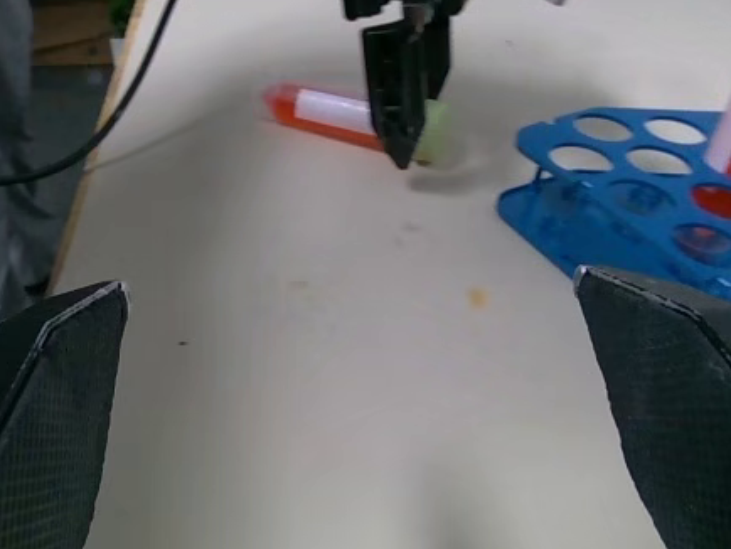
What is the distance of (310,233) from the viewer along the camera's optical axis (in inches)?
13.17

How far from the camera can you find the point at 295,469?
0.237 m

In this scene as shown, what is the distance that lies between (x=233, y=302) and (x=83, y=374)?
218mm

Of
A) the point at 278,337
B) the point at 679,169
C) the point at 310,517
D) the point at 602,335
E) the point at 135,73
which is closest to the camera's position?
the point at 602,335

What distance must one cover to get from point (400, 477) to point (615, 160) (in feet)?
0.578

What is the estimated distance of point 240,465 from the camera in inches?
9.30

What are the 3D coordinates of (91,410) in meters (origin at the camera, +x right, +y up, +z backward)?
(-0.034, -0.017, -0.080)

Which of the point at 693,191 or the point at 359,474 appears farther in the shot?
the point at 693,191

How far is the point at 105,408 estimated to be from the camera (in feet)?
0.283

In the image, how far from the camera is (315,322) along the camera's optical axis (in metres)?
0.289

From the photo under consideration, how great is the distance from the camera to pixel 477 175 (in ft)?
1.253

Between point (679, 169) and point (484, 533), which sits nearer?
point (484, 533)

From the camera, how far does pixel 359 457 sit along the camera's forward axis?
0.243 meters

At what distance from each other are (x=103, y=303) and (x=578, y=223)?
0.889 feet

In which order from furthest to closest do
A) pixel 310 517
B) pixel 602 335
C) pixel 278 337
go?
pixel 278 337, pixel 310 517, pixel 602 335

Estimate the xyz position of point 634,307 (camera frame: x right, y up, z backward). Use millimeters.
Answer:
(35, -4, -91)

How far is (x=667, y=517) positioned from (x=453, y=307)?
8.70 inches

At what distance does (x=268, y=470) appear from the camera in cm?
23.6

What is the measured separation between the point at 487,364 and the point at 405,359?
0.110ft

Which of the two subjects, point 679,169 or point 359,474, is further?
point 679,169

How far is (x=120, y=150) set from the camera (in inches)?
14.89

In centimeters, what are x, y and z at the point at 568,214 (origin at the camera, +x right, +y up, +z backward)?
(9.5, 2.9, -32.7)

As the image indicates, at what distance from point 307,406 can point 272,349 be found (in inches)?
1.25
